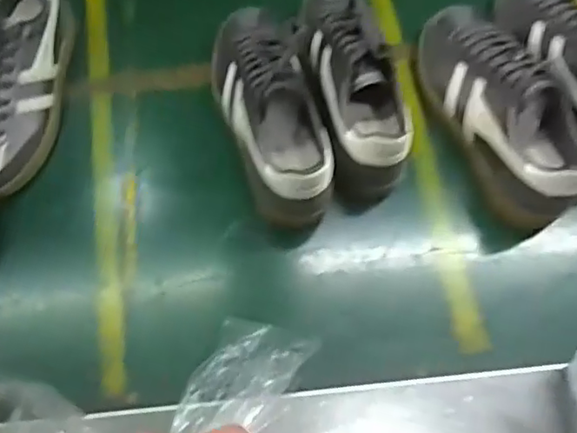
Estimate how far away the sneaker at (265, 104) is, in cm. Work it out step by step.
Edge pixels: (231, 13), (313, 225)
Actual size across the view ≈ 23.8 cm
Size in pixels = √((313 − 231)² + (225 − 13)²) = 227 px
Focal length ≈ 580 px
Distance from the camera = focal length × actual size / size in pixels = 580 × 23.8 / 227 = 60.8 cm
